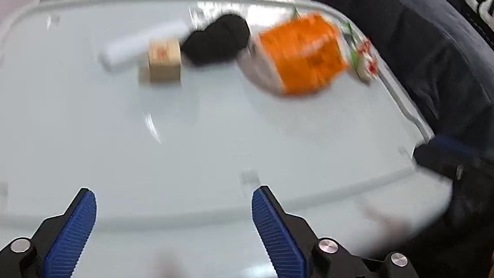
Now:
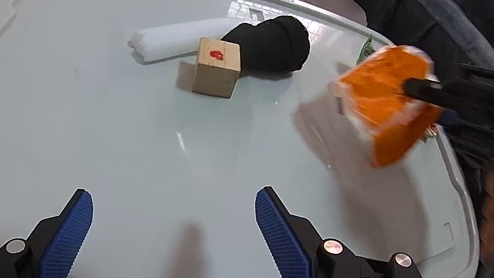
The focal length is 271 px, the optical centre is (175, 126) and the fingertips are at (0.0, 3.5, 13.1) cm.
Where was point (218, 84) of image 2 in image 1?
[168, 75]
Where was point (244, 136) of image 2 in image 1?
[196, 109]
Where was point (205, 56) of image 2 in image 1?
[153, 56]
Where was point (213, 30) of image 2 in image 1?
[161, 35]
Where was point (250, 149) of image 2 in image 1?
[202, 118]
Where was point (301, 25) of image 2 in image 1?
[237, 16]
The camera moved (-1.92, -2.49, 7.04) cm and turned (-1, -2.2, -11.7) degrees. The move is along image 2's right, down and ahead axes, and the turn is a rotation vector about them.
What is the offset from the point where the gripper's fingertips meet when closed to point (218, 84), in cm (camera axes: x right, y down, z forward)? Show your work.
Same point in image 1: (168, 75)
Lens distortion: small
Without the rotation = (168, 75) rotated by (1, 2.2, 11.7) degrees = (189, 71)
Shift in x = 189 - 218 = -29 px
Pixels from centre = 189 - 175 = 14 px
Depth = (focal length * move right - pixels from centre * move ahead) / shift = (271 * (-1.92) - 14 * 7.04) / (-29) = (-520.32 - 98.56) / (-29) = -618.88 / (-29) = 21.3 cm
Right of the camera = (x - centre x) * depth / focal length = (218 - 175) * 21.3 / 271 = 3.4 cm
Down from the camera = (y - centre y) * depth / focal length = (84 - 126) * 21.3 / 271 = -3.3 cm
From the fingertips = (right, down, depth) - fingertips = (3.4, -3.3, 21.3) - (0.0, 3.5, 13.1) = (3.4, -6.8, 8.2) cm
Between the fingers? no
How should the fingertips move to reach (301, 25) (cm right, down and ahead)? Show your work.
Same point in image 1: (237, 16)
Lens distortion: too large to triangulate
Depth: about 23.1 cm
Right of the camera: about 12.3 cm
Down from the camera: about -9.8 cm
From the fingertips = (right, down, depth) - fingertips = (12.3, -9.8, 23.1) - (0.0, 3.5, 13.1) = (12.3, -13.3, 10.0) cm
Between the fingers? no
